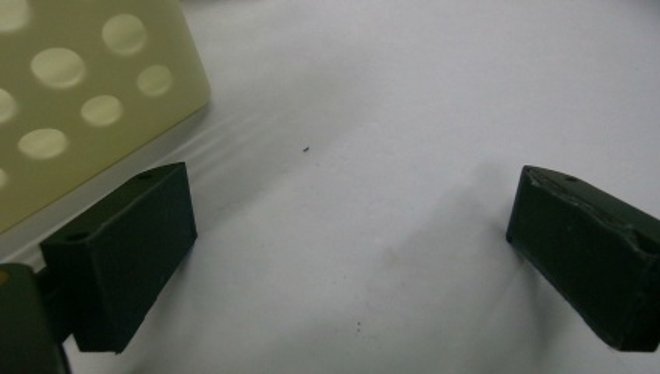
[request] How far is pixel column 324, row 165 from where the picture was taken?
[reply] 106 millimetres
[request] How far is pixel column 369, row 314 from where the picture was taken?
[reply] 80 millimetres
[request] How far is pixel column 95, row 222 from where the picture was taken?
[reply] 60 millimetres
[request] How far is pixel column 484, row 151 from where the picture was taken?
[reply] 110 millimetres
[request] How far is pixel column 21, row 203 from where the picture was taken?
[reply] 93 millimetres
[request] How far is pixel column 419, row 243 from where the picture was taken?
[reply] 96 millimetres
